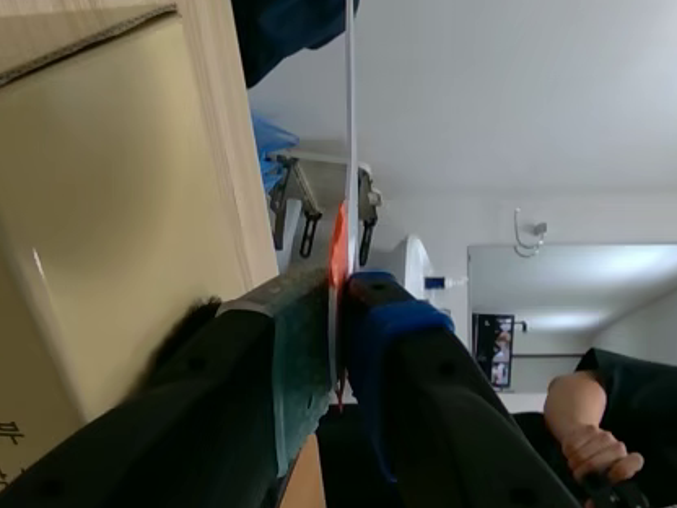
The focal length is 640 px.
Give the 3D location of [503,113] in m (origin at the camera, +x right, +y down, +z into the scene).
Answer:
(0.546, -0.465, 2.077)

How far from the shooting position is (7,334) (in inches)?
5.51

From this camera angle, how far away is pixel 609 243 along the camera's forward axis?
8.644 ft

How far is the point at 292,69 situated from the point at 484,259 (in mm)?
1353

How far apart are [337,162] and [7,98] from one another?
219.3 cm

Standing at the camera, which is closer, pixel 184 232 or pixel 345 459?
pixel 184 232

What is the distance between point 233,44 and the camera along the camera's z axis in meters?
0.516

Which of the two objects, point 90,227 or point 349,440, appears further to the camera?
point 349,440

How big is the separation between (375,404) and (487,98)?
2022 millimetres

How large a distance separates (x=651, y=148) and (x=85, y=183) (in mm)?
2428

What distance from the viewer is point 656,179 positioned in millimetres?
2485

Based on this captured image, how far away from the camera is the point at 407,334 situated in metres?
0.102

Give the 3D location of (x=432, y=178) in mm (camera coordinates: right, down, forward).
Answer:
(393, -314, 2647)

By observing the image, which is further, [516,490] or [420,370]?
[420,370]

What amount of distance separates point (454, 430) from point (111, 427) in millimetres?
40

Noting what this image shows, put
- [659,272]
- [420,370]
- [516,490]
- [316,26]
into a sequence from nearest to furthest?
[516,490]
[420,370]
[316,26]
[659,272]

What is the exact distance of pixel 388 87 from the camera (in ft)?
6.516

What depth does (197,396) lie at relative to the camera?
0.082 metres

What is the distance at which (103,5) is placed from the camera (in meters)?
0.348

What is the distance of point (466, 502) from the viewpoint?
6.4 centimetres

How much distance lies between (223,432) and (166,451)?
12 mm

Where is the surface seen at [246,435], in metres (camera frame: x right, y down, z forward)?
(-0.013, 0.026, 0.091)

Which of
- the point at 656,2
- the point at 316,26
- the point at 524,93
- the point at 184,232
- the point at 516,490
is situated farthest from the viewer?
the point at 524,93
